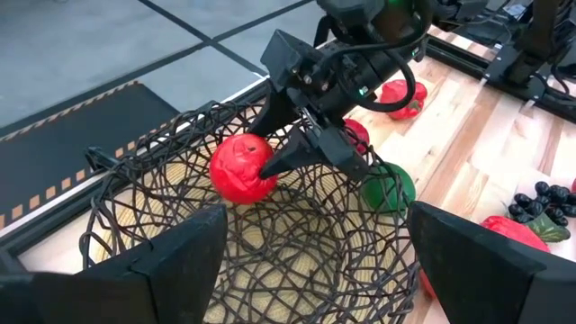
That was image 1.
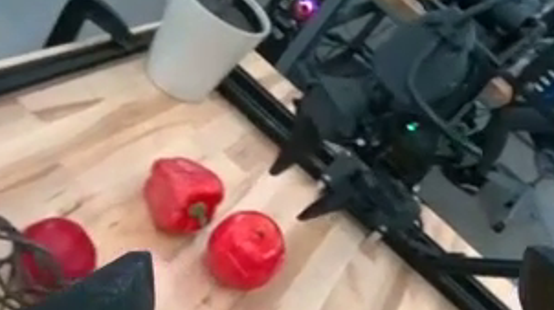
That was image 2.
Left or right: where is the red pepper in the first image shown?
Right
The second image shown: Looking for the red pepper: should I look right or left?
Left
